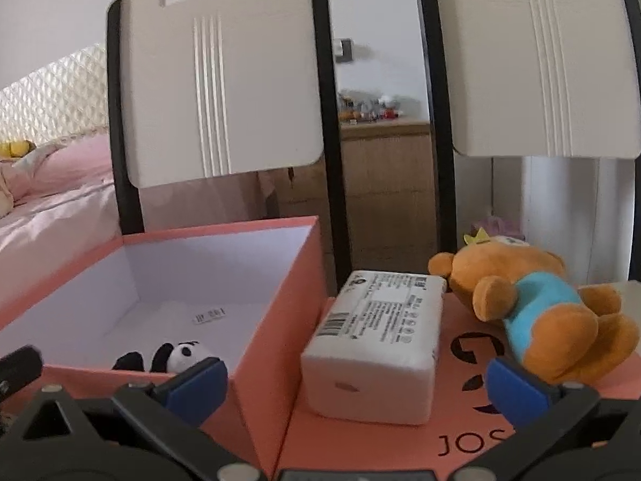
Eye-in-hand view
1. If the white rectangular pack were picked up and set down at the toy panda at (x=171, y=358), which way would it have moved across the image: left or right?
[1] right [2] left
2
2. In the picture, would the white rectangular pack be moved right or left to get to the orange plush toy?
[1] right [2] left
1
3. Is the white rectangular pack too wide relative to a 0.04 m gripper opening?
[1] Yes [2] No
1
